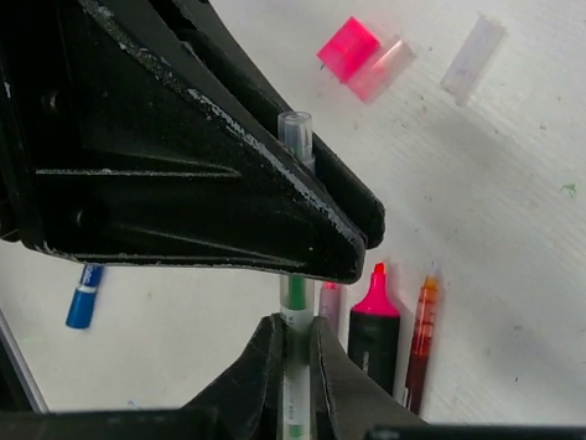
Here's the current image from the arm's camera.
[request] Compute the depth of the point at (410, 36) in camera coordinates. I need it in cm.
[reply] I'd estimate 27.7 cm.
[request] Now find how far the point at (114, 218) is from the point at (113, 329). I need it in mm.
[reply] About 273 mm, straight-line.
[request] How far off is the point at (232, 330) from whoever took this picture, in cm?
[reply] It's about 31.3 cm away.
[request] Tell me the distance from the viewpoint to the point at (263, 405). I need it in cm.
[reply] That's 8.4 cm.
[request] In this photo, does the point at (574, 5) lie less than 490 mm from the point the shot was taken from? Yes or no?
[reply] Yes
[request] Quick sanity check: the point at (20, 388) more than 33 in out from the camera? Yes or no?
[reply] No
